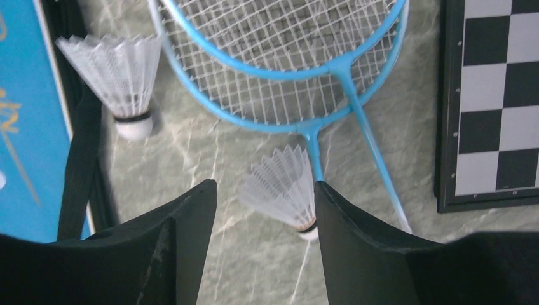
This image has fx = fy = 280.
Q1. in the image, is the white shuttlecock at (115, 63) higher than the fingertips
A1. yes

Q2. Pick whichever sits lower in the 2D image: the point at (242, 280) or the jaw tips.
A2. the point at (242, 280)

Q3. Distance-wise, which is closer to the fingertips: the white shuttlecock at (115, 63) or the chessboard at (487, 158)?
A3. the white shuttlecock

